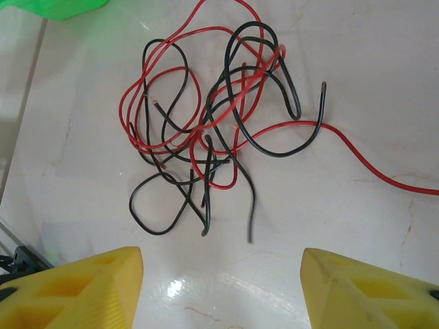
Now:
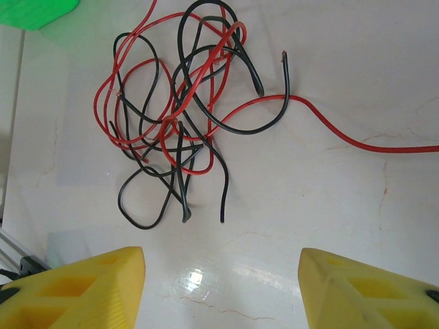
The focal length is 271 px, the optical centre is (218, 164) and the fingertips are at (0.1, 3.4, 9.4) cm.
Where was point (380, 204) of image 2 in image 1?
[403, 241]
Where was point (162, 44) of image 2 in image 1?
[193, 54]
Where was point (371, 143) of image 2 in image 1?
[399, 180]
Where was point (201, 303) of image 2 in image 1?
[207, 316]
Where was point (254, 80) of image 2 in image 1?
[287, 103]
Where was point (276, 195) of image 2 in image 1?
[298, 219]
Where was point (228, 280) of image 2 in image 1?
[237, 296]
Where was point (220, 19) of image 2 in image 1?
[259, 40]
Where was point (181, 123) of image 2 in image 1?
[209, 135]
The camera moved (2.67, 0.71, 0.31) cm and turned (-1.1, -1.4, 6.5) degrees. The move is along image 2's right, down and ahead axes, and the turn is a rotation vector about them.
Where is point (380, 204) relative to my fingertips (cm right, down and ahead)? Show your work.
Match in image 1: (403, 241)
Lens distortion: small
Without the rotation = (403, 241) rotated by (1.1, 1.4, -6.5) degrees = (419, 215)
Disparity in x = 419 - 380 = 39 px
Pixels from centre = 419 - 218 = 201 px
Depth = (focal length · move right - pixels from centre · move ahead) / disparity = (271 · 2.67 - 201 · 0.31) / 39 = (723.57 - 62.31) / 39 = 661.26 / 39 = 17.0 cm
Right of the camera ≈ 10.3 cm
Down from the camera ≈ 2.6 cm
From the fingertips = (right, down, depth) - fingertips = (10.3, 2.6, 17.0) - (0.1, 3.4, 9.4) = (10.2, -0.8, 7.6) cm
Would the fingertips close on that exact spot? no
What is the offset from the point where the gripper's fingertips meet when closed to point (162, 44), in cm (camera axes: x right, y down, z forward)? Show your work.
Match in image 1: (193, 54)
Lens distortion: small
Without the rotation = (193, 54) rotated by (1.1, 1.4, -6.5) degrees = (187, 51)
Disparity in x = 187 - 162 = 25 px
Pixels from centre = 187 - 218 = -31 px
Depth = (focal length · move right - pixels from centre · move ahead) / disparity = (271 · 2.67 - (-31) · 0.31) / 25 = (723.57 - (-9.61)) / 25 = 733.18 / 25 = 29.3 cm
Right of the camera ≈ -6.1 cm
Down from the camera ≈ -13.2 cm
From the fingertips = (right, down, depth) - fingertips = (-6.1, -13.2, 29.3) - (0.1, 3.4, 9.4) = (-6.2, -16.6, 19.9) cm
Would the fingertips close on that exact spot? no
